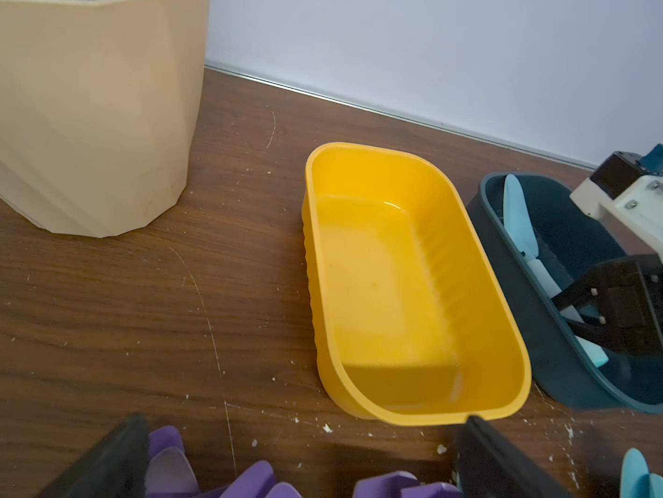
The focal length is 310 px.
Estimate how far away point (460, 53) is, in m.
0.466
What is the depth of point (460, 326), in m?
0.298
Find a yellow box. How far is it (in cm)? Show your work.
Position in the image: (422, 351)
Edges: (400, 152), (430, 424)
Size in the image = sqrt((430 - 400)**2 + (424 - 152)**2) = 274 px
Real size ~ 24.6 cm
Distance = focal length * real size / size in the image = 310 * 24.6 / 274 = 27.8 cm
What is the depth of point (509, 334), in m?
0.255
